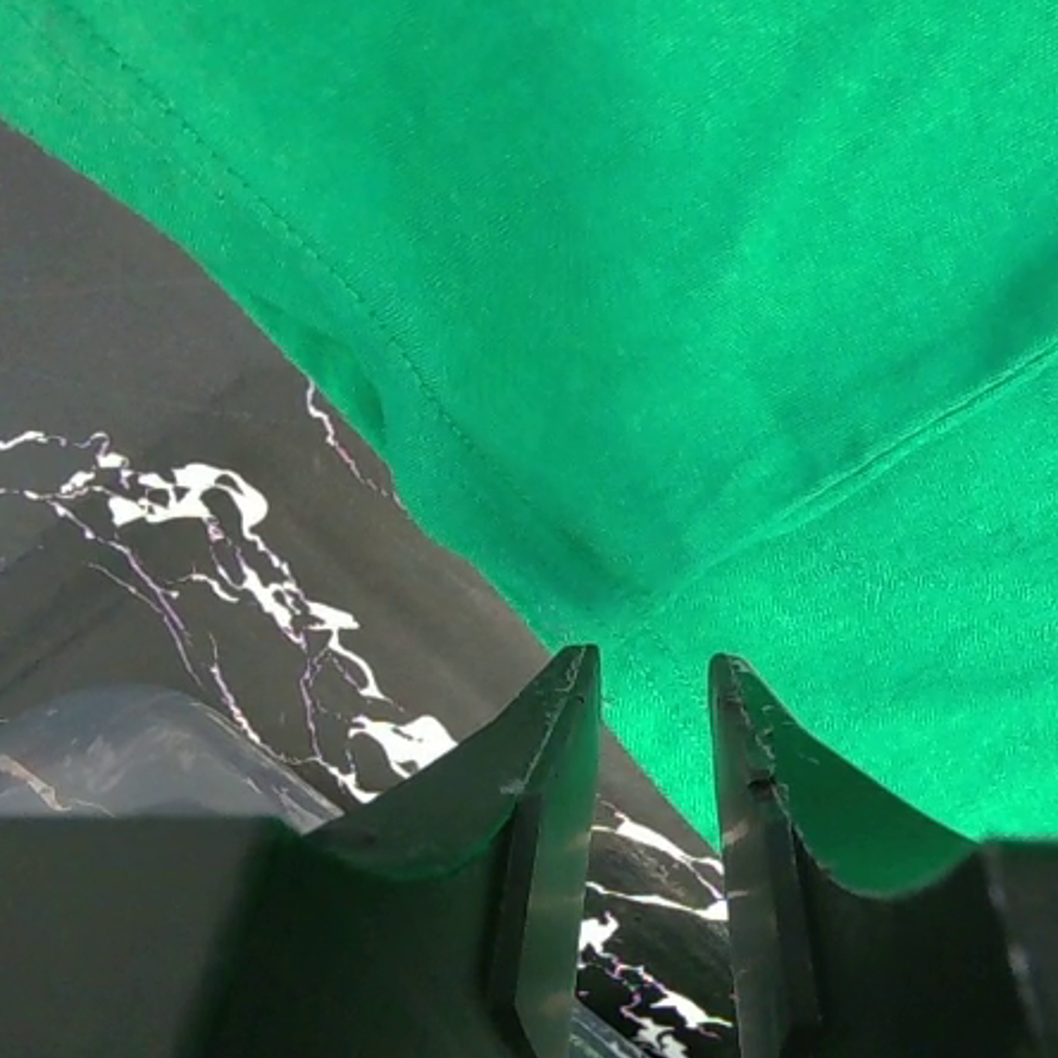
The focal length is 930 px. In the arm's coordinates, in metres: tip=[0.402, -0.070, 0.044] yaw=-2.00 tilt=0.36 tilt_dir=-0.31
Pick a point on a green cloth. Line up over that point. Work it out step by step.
Green cloth: pixel (930, 344)
Where the gripper would land: (662, 578)
Gap right in the picture ≈ 0.043 m
Gap up in the picture ≈ 0.046 m
Picture right, in the arm's axes = (cos(yaw), sin(yaw)) = (cos(-2.00), sin(-2.00)) = (-0.416, -0.909)
Picture up, in the arm's axes = (-sin(yaw), cos(yaw)) = (0.909, -0.416)
Move = gap right × picture right + gap up × picture up = 0.043 × (-0.416, -0.909) + 0.046 × (0.909, -0.416) = (0.024, -0.058) m
Target = tip + move = (0.402, -0.070) + (0.024, -0.058) = (0.426, -0.128) m
Distance to move = √(0.024² + (-0.058)²) = 0.063 m
Lined up before the move (within 0.02 m)? 0.063 ≥ 0.02, so no
